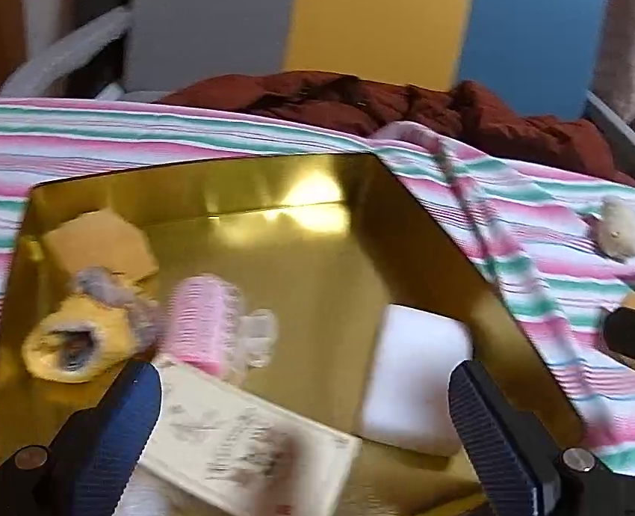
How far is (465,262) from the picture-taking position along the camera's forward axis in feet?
0.93

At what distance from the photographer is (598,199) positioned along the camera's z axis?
0.51 metres

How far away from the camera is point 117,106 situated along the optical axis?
19.38 inches

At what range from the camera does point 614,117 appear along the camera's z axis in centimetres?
89.6

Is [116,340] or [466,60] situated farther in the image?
[466,60]

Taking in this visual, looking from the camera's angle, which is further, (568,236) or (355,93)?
(355,93)

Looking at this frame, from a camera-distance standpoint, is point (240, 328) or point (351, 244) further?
point (351, 244)

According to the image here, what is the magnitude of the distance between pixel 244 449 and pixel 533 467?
0.397 ft

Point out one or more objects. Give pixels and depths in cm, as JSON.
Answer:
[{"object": "white block", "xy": [416, 374], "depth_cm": 24.4}, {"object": "pink hair roller", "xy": [203, 321], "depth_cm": 24.1}, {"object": "cream printed box", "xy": [255, 456], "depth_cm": 16.5}, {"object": "gold tray", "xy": [240, 187], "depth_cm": 35.4}]

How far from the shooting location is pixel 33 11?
109.9cm

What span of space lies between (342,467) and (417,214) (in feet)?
0.67

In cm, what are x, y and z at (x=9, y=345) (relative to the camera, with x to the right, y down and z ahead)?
(-15.9, 4.7, 19.7)

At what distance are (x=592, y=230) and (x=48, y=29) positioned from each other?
152.4 centimetres

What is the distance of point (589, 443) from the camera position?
9.76 inches

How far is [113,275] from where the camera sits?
0.24 m

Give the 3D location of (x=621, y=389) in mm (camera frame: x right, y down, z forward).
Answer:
(236, 104, 290)

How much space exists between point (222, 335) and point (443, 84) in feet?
2.94

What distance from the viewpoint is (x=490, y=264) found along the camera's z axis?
367mm
